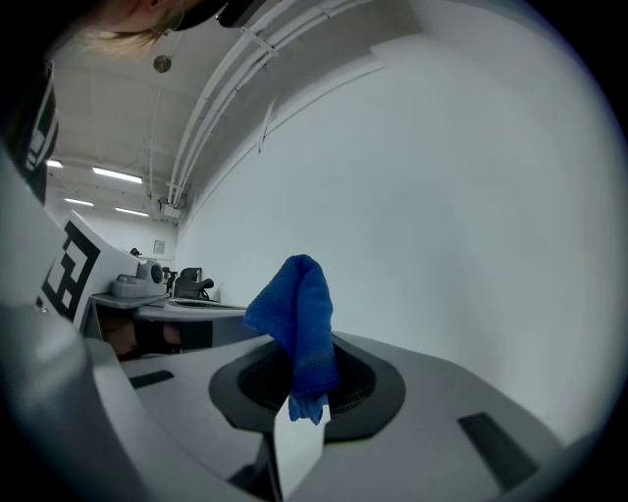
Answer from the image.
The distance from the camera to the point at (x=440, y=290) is 28 centimetres.
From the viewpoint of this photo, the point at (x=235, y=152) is 124 centimetres away.
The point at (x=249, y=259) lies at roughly 75 centimetres from the camera.
